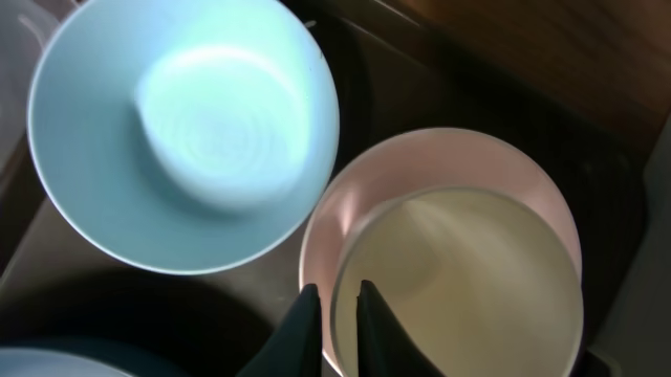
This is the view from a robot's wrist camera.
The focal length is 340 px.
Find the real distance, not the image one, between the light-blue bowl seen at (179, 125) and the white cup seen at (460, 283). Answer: About 15.7 cm
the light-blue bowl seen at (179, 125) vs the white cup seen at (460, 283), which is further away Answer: The light-blue bowl
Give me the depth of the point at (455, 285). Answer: About 14.7 cm
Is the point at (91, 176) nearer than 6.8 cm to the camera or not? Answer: No
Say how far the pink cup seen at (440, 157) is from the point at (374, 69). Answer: About 7.4 cm
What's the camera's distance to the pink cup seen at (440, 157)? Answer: About 14.0 cm
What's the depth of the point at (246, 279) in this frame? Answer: About 18.3 cm
